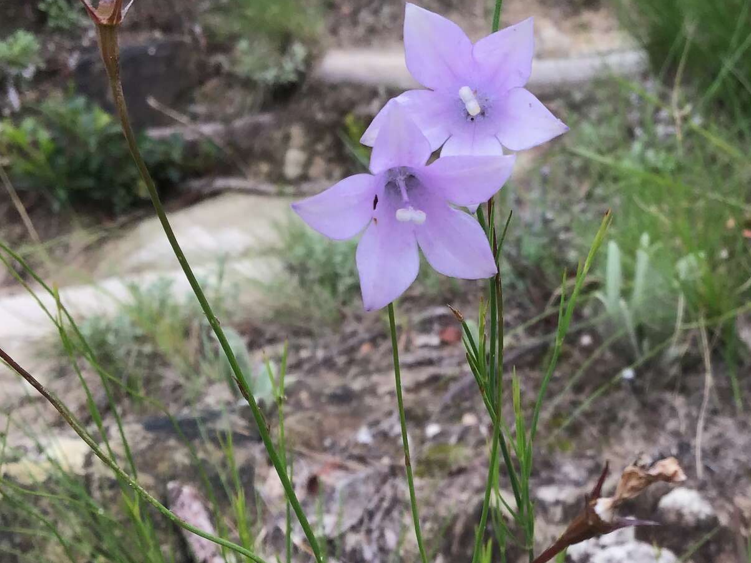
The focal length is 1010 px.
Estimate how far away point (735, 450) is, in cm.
40.3
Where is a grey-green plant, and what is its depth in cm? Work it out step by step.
Location: (646, 293)
Edges: (635, 356), (655, 243)
Span in pixels = sqrt((655 - 635)^2 + (356 - 243)^2) = 115 px
Real span ≈ 4.8 cm
Distance = focal length * real span / span in pixels = 1010 * 4.8 / 115 = 42.2 cm
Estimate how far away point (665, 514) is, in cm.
37.3
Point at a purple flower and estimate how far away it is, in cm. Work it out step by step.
Location: (408, 210)
Edges: (321, 233), (507, 174)
Span in pixels = sqrt((507 - 321)^2 + (233 - 174)^2) = 195 px
Real span ≈ 3.8 cm
Distance = focal length * real span / span in pixels = 1010 * 3.8 / 195 = 19.7 cm
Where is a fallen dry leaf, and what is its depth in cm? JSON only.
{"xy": [201, 543], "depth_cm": 36.6}
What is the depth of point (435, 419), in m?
0.45
